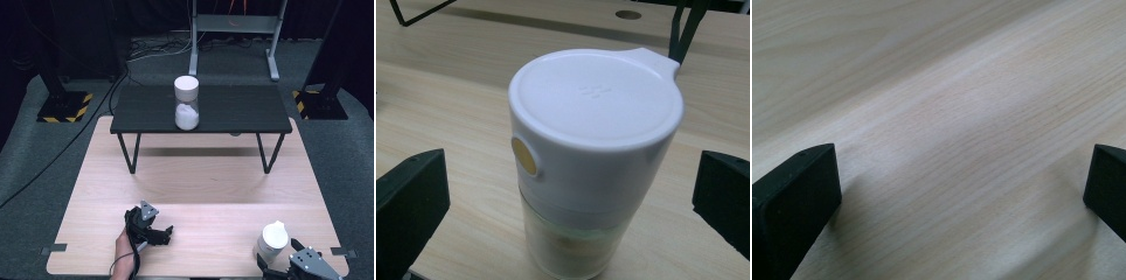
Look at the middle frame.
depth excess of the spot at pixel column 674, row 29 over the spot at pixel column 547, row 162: 38.7 centimeters
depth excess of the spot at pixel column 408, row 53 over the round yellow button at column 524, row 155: 30.6 centimeters
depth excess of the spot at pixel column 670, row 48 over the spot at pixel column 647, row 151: 33.8 centimeters
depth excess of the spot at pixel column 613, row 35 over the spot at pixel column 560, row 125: 38.5 centimeters
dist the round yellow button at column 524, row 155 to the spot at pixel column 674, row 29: 48.4 centimeters
